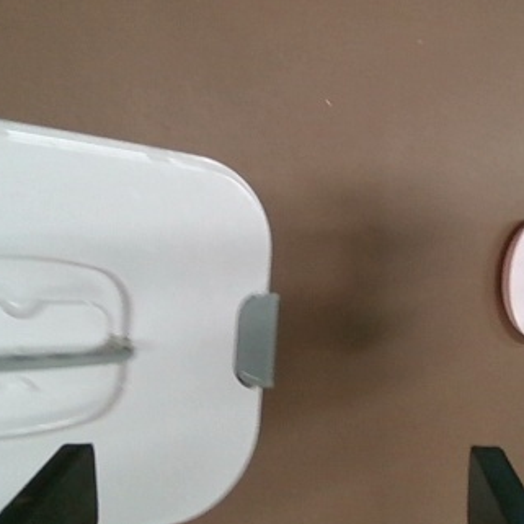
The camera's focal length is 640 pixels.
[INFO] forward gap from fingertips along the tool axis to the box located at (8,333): 0.17 metres
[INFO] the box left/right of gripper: left
